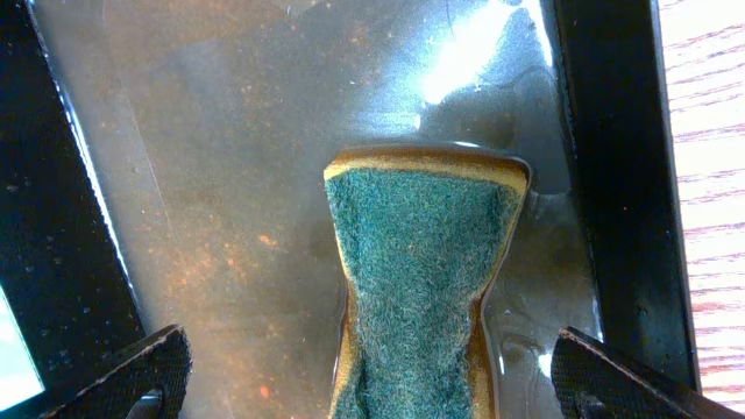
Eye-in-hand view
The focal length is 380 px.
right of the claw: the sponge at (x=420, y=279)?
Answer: yes
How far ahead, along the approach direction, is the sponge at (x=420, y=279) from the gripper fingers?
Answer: About 0.8cm along the axis.
